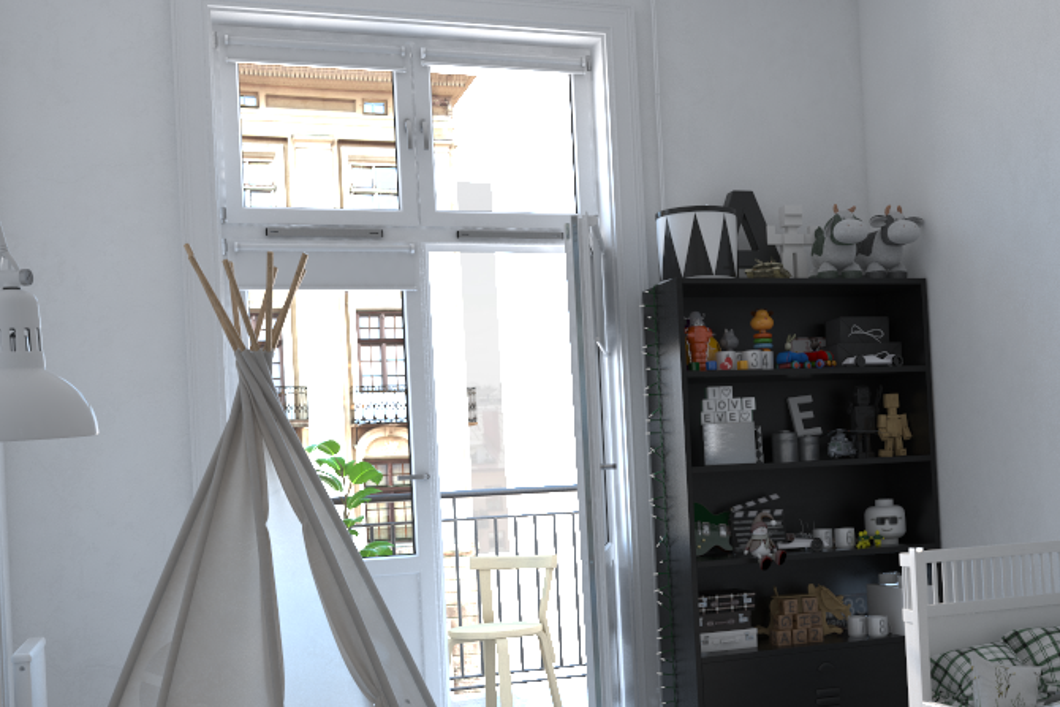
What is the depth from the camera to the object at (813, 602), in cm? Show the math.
Edge pixels: (769, 606), (851, 609)
Physical size across the line of sight ≈ 28.1 cm
Size in the image = sqrt((851 - 769)^2 + (609 - 606)^2) = 82 px
Focal length ≈ 1400 px
Distance = focal length * physical size / size in the image = 1400 * 28.1 / 82 = 479.8 cm
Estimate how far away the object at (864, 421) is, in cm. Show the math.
Edge pixels: (862, 385), (862, 458)
Physical size across the line of sight ≈ 25.6 cm
Size in the image = 458 - 385 = 73 px
Distance = focal length * physical size / size in the image = 1400 * 25.6 / 73 = 491.0 cm
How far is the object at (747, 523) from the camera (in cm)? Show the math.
Edge pixels: (773, 493), (773, 548)
Physical size across the line of sight ≈ 19.0 cm
Size in the image = 548 - 493 = 55 px
Distance = focal length * physical size / size in the image = 1400 * 19.0 / 55 = 483.6 cm
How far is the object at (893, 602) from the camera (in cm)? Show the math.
Edge pixels: (899, 572), (899, 635)
Physical size across the line of sight ≈ 21.9 cm
Size in the image = 635 - 572 = 63 px
Distance = focal length * physical size / size in the image = 1400 * 21.9 / 63 = 486.7 cm
